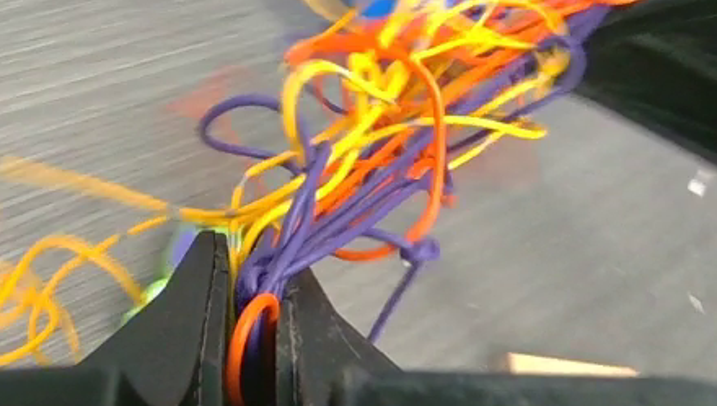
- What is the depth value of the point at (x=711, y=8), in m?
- 0.207 meters
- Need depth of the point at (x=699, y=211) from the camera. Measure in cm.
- 46.3 centimeters
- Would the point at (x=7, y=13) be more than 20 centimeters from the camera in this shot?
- yes
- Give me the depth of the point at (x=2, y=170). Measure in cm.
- 27.1 centimeters
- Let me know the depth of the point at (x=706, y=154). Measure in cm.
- 22.7 centimeters
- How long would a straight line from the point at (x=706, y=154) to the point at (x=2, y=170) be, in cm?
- 25.4 centimeters
